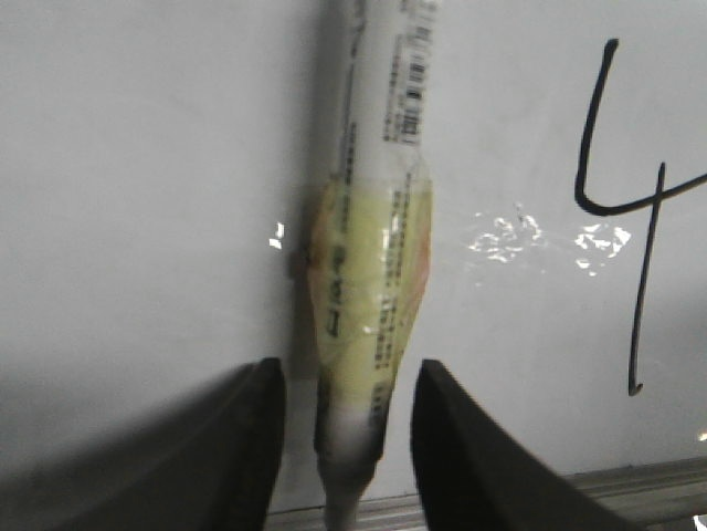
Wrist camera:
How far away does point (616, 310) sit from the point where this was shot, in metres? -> Roughly 0.177 metres from the viewpoint.
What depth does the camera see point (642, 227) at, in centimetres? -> Roughly 17.4 centimetres from the viewpoint.
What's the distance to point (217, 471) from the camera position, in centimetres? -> Roughly 7.8 centimetres.
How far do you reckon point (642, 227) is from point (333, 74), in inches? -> Straight line: 4.4 inches.
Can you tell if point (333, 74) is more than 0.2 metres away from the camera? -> no
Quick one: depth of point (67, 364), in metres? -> I'd estimate 0.125 metres.
